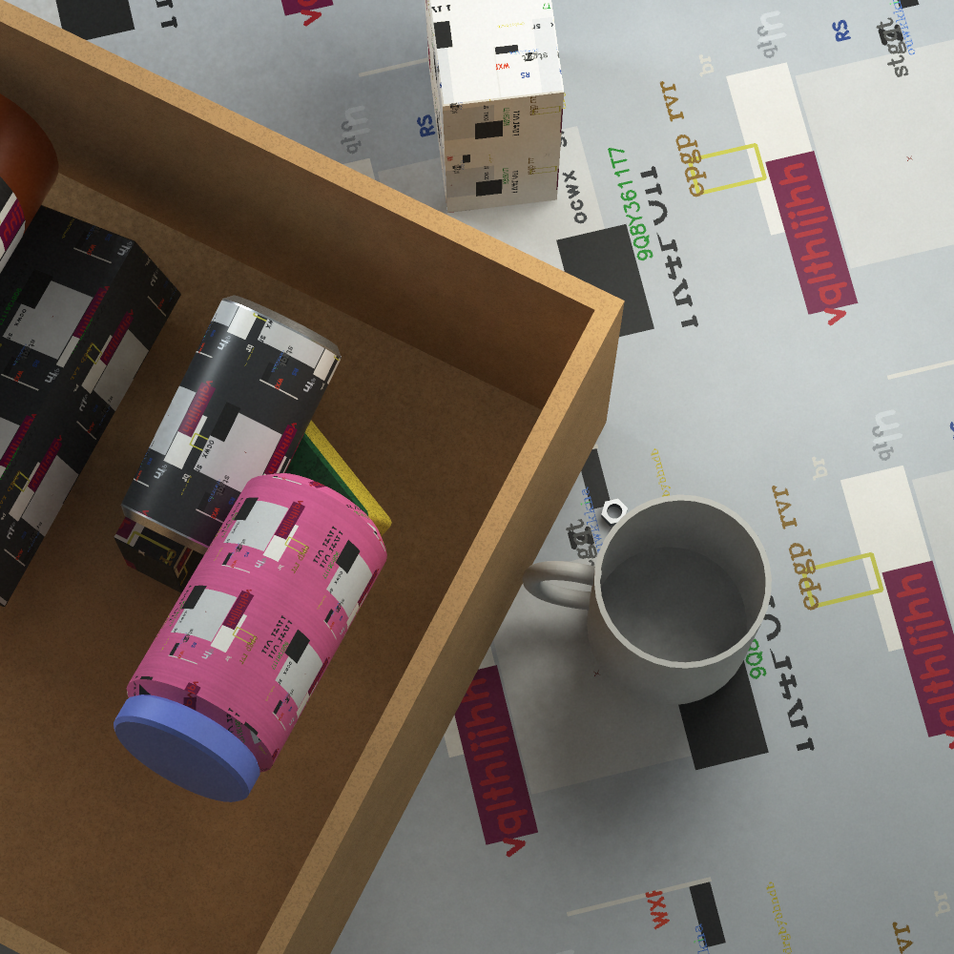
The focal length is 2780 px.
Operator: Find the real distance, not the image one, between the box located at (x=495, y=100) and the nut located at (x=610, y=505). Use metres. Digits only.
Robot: 0.24
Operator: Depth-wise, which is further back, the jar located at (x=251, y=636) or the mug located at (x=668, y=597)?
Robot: mug
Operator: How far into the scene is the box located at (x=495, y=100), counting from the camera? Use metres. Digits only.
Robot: 1.42
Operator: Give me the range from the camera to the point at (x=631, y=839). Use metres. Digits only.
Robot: 1.48
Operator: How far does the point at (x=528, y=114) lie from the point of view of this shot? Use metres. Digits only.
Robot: 1.44
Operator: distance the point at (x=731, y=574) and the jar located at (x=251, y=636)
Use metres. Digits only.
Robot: 0.34
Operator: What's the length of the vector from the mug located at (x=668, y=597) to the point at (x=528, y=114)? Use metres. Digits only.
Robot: 0.27
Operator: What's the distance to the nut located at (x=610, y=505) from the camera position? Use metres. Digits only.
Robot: 1.52
